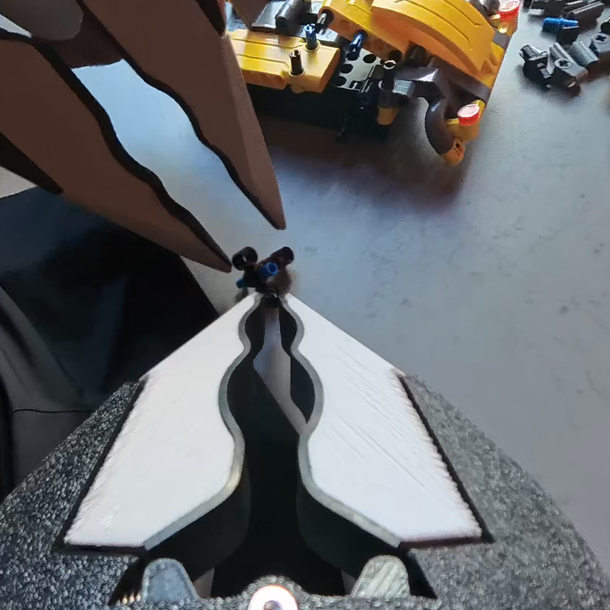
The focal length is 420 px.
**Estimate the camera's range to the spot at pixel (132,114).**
24.2 centimeters

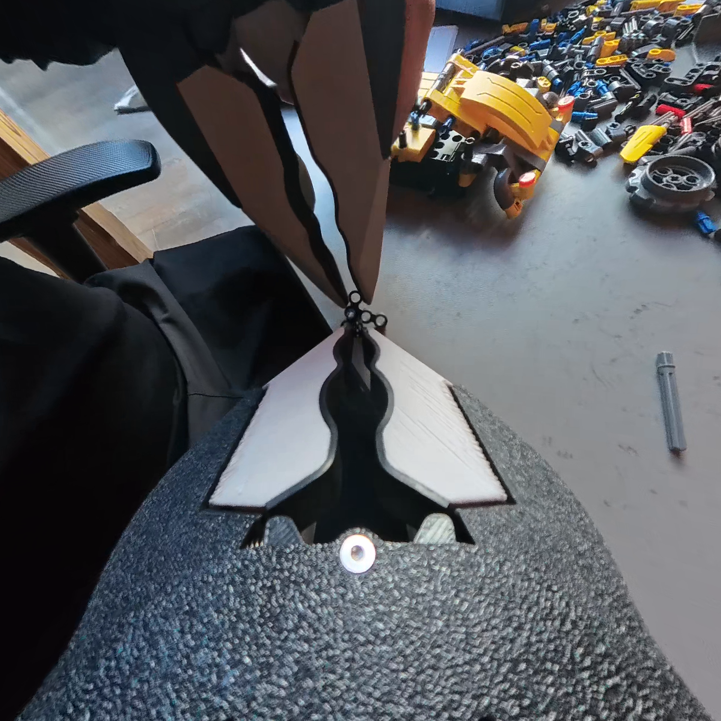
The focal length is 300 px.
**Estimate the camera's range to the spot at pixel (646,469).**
12.1 centimeters

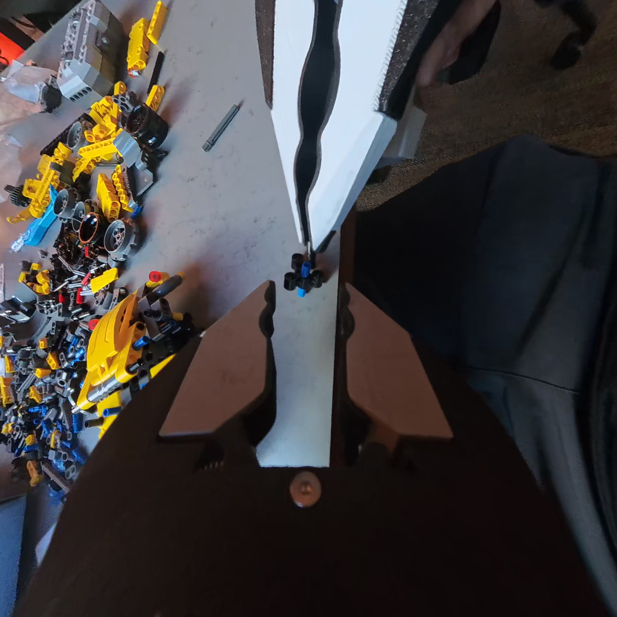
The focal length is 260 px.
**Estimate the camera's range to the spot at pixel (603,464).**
14.1 centimeters

